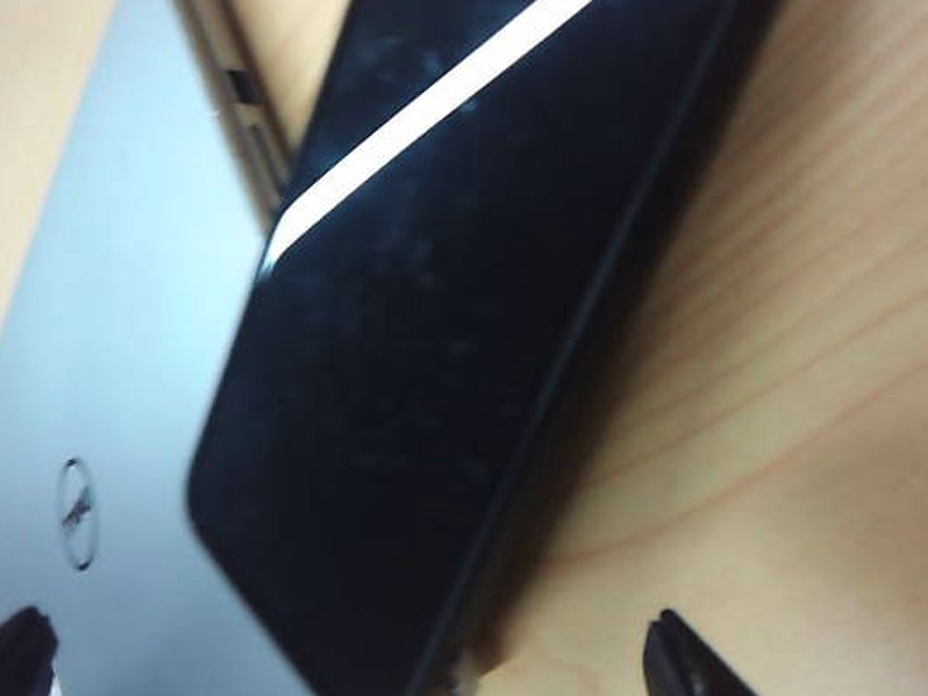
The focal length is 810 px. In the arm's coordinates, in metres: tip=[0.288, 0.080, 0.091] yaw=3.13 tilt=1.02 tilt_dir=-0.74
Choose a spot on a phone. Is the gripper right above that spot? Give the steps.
Phone: at (474, 292)
Going straight down, the gripper lands at: (662, 567)
Gap right in the picture ≈ -0.019 m
Gap up in the picture ≈ 0.044 m
Picture right, in the arm's axes = (cos(yaw), sin(yaw)) = (cos(3.13), sin(3.13)) = (-1.000, 0.012)
Picture up, in the arm's axes = (-sin(yaw), cos(yaw)) = (-0.012, -1.000)
Move = gap right × picture right + gap up × picture up = -0.019 × (-1.000, 0.012) + 0.044 × (-0.012, -1.000) = (0.018, -0.044) m
Target = tip + move = (0.288, 0.080) + (0.018, -0.044) = (0.306, 0.036) m
Distance to move = √(0.018² + (-0.044)²) = 0.048 m
Lined up (within 0.02 m)? 0.048 ≥ 0.02, so no
